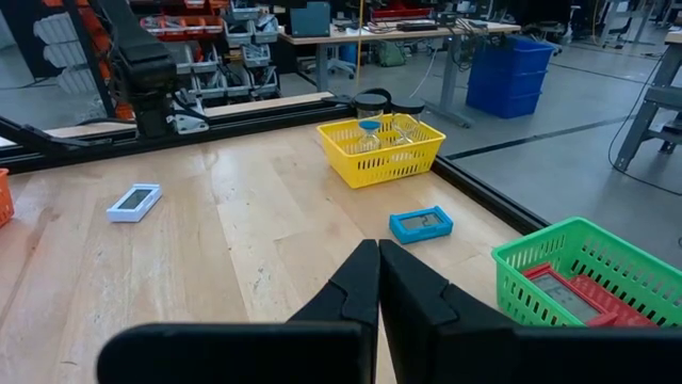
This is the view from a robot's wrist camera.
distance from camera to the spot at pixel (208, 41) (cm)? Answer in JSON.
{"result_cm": 194.5}
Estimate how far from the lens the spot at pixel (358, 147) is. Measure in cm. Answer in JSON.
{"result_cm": 53.5}
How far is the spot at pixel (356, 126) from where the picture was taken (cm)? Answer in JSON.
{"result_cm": 52.2}
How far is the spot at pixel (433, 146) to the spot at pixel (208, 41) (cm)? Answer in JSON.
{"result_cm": 189.5}
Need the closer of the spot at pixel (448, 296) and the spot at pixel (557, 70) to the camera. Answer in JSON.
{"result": "spot at pixel (448, 296)"}
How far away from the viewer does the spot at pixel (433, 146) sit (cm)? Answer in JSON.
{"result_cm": 47.4}
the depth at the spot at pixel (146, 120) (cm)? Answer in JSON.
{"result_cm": 55.0}
